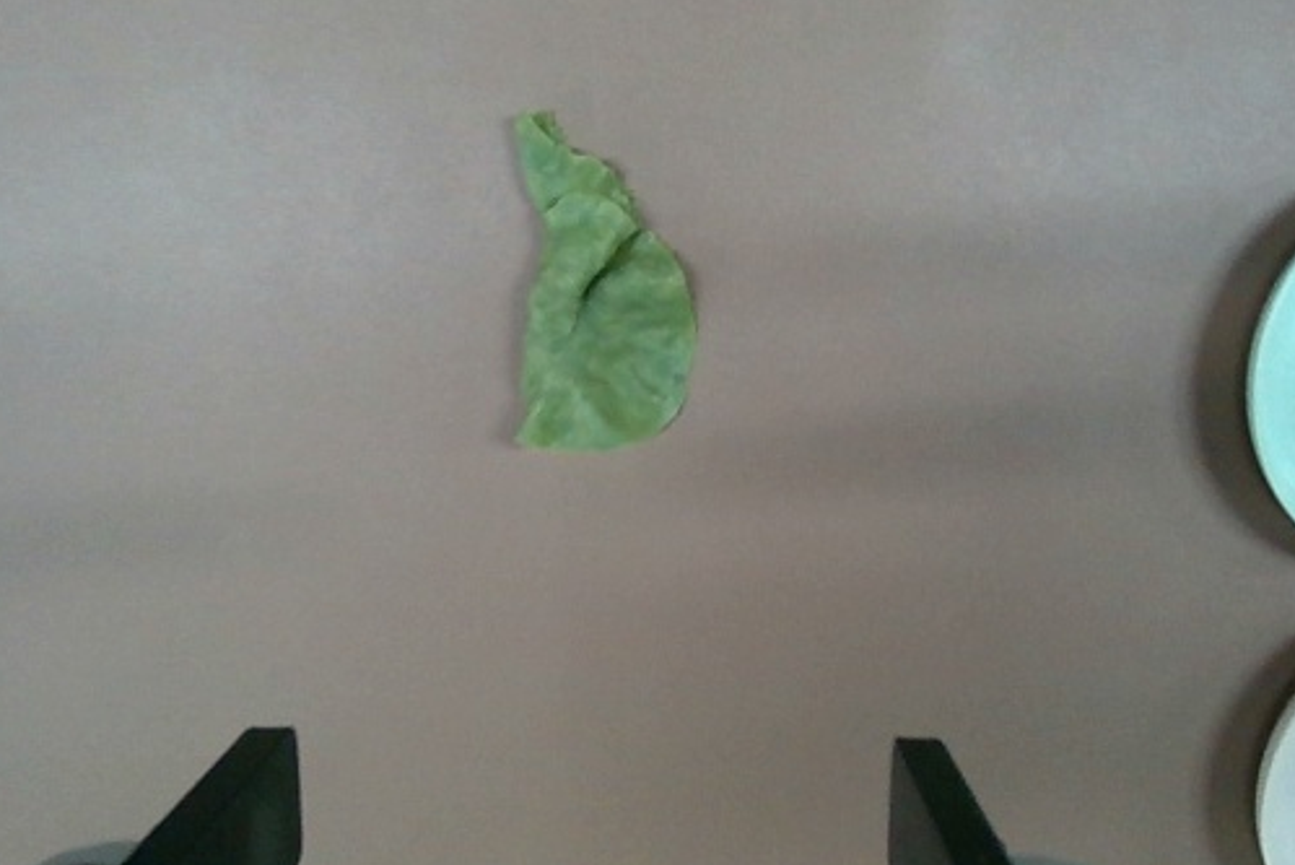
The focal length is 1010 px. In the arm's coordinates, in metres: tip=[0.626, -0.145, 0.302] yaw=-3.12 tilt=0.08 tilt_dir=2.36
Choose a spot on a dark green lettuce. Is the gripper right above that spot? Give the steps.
Dark green lettuce: pixel (600, 302)
Going straight down, the gripper lands at: (600, 450)
Error right in the picture ≈ 0.002 m
Error up in the picture ≈ 0.066 m
Picture right, in the arm's axes = (cos(yaw), sin(yaw)) = (cos(-3.12), sin(-3.12)) = (-1.000, -0.022)
Picture up, in the arm's axes = (-sin(yaw), cos(yaw)) = (0.022, -1.000)
Move = error right * picture right + error up * picture up = 0.002 * (-1.000, -0.022) + 0.066 * (0.022, -1.000) = (-0.001, -0.066) m
Target = tip + move = (0.626, -0.145) + (-0.001, -0.066) = (0.625, -0.211) m
Length of the move = sqrt((-0.001)^2 + (-0.066)^2) = 0.066 m
Lined up (within 0.02 m)? 0.066 >= 0.02, so no
